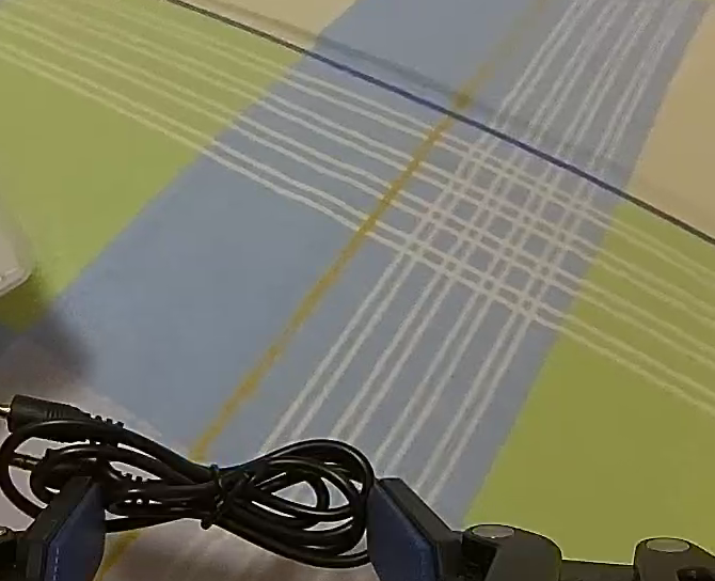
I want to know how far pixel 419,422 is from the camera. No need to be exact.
0.24 m
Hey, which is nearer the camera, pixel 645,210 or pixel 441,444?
Pixel 441,444
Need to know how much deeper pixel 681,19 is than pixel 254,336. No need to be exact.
0.13 m
